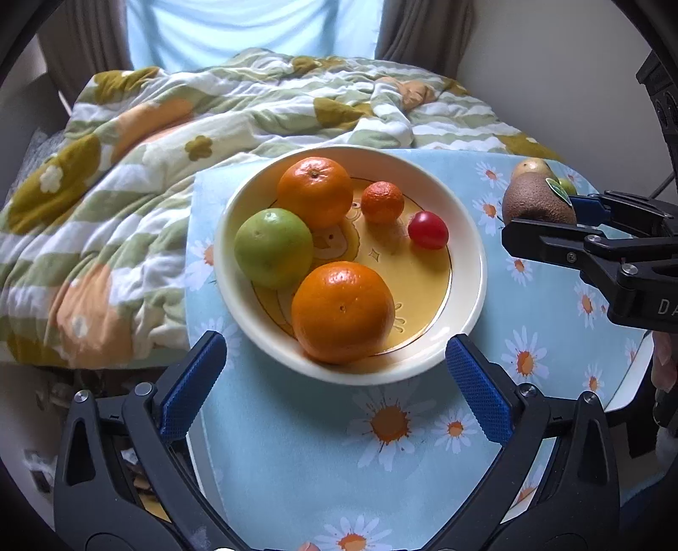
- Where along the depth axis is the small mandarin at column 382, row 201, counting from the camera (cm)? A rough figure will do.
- Around 20 cm
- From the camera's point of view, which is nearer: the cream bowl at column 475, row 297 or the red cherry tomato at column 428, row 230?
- The cream bowl
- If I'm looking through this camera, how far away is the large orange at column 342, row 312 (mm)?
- Around 126 mm
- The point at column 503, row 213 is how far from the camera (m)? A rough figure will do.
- Around 0.12 m
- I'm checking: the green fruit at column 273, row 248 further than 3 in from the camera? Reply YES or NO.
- YES
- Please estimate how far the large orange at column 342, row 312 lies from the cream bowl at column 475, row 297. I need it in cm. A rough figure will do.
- Around 10 cm
